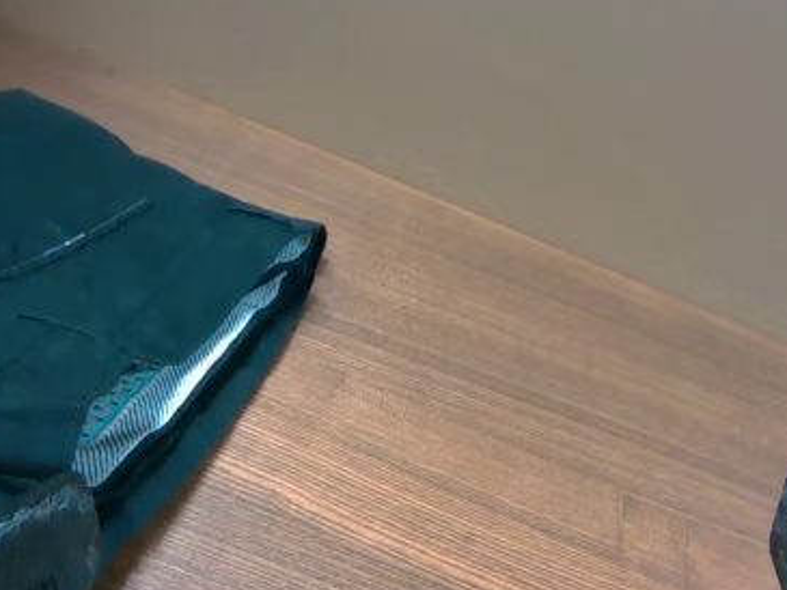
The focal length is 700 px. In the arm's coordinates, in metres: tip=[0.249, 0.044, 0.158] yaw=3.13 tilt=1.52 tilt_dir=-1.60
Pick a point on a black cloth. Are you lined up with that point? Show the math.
Black cloth: at (1, 272)
Where the gripper would land if lowered vertically: below the image
Offset right in the image ≈ -0.165 m
Offset up in the image ≈ 0.214 m
Image right, in the arm's axes = (cos(yaw), sin(yaw)) = (cos(3.13), sin(3.13)) = (-1.000, 0.012)
Image up, in the arm's axes = (-sin(yaw), cos(yaw)) = (-0.012, -1.000)
Move = offset right · image right + offset up · image up = -0.165 · (-1.000, 0.012) + 0.214 · (-0.012, -1.000) = (0.162, -0.216) m
Target = tip + move = (0.249, 0.044) + (0.162, -0.216) = (0.411, -0.172) m
Distance to move = √(0.162² + (-0.216)²) = 0.270 m
Lined up (within 0.02 m)? 0.270 ≥ 0.02, so no
